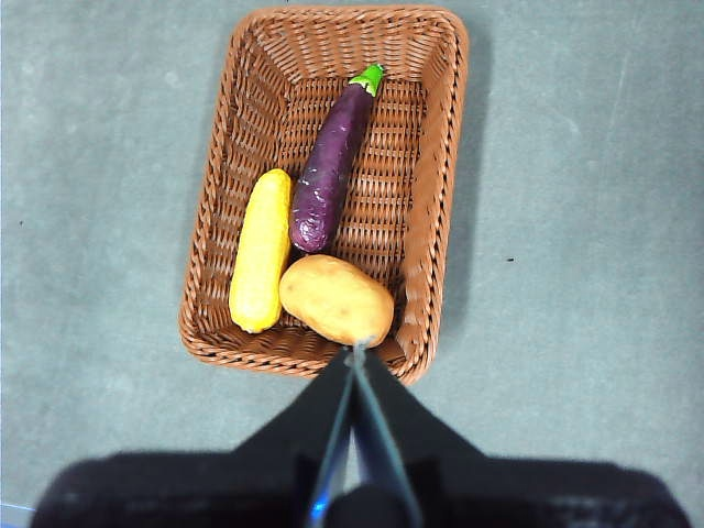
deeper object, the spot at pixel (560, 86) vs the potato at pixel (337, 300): the spot at pixel (560, 86)
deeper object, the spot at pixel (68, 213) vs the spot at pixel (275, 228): the spot at pixel (68, 213)
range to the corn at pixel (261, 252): 37.9 cm
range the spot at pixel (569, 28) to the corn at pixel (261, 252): 32.4 cm
